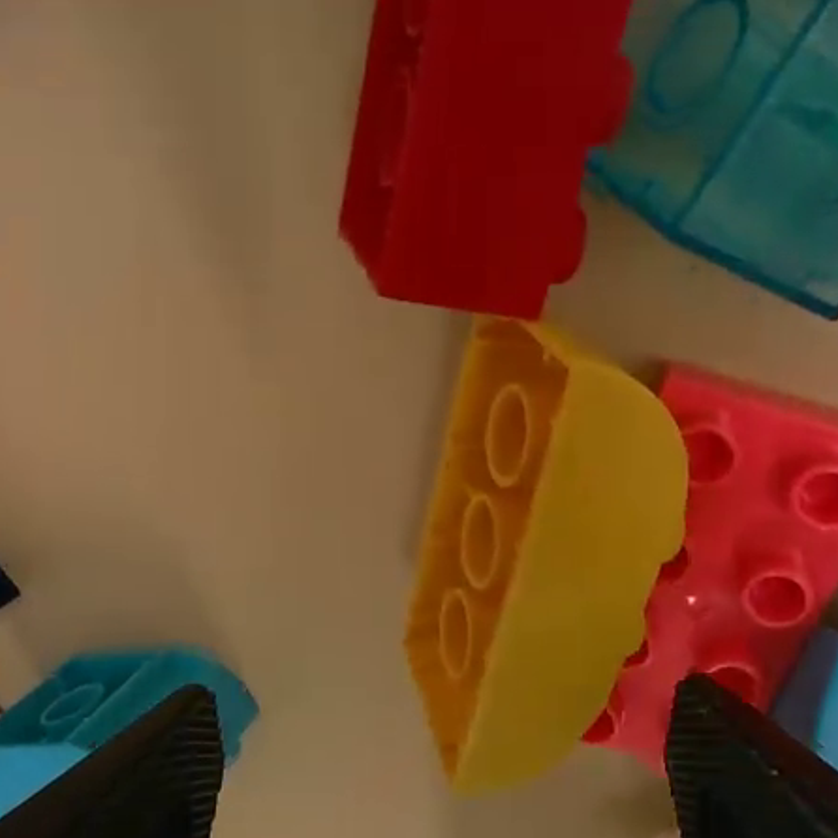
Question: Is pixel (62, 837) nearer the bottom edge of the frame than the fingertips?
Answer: Yes.

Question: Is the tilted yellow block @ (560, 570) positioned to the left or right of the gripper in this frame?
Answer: The answer is right.

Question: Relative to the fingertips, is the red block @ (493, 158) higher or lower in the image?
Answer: In the image, the red block @ (493, 158) appears higher than the fingertips.

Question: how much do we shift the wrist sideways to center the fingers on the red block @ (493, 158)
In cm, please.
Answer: Roughly 0.5cm right for the red block @ (493, 158).

